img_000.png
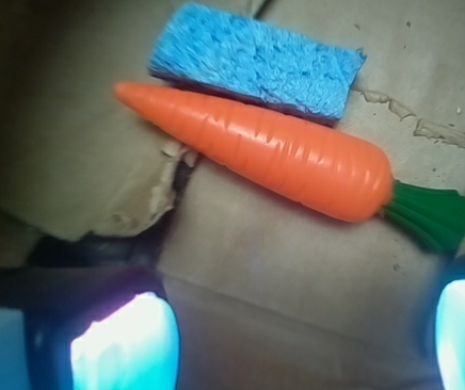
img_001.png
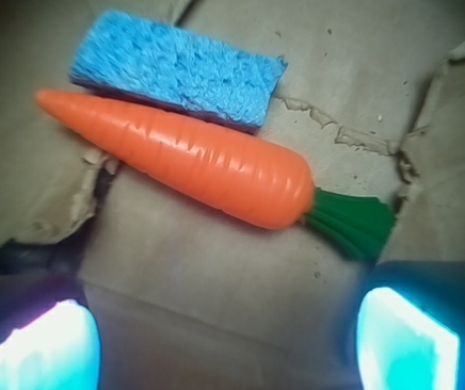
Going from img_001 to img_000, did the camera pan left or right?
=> left
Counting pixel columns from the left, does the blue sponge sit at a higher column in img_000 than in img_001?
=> yes
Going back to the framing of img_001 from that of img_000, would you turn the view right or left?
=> right
